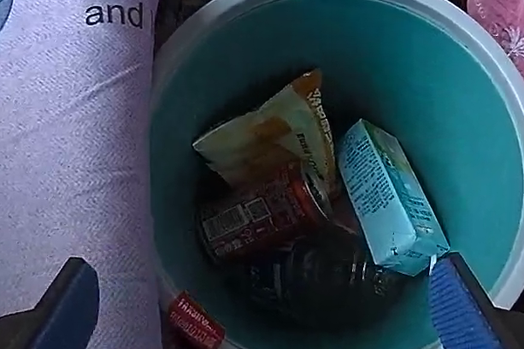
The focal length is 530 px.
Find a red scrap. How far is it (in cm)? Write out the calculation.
Pixel: (197, 318)
Edges: (170, 301), (219, 347)
Size in the image = √((219 - 170)² + (347 - 301)²) = 67 px
True size ≈ 3.2 cm
Distance from the camera = focal length × true size / size in the image = 530 × 3.2 / 67 = 25.3 cm
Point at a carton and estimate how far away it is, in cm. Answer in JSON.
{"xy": [387, 198], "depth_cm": 36.7}
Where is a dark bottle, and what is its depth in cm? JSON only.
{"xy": [314, 275], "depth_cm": 39.7}
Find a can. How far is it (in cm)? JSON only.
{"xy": [265, 215], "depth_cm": 38.8}
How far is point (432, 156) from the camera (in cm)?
38.6
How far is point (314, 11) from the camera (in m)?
0.321
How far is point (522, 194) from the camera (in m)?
0.269
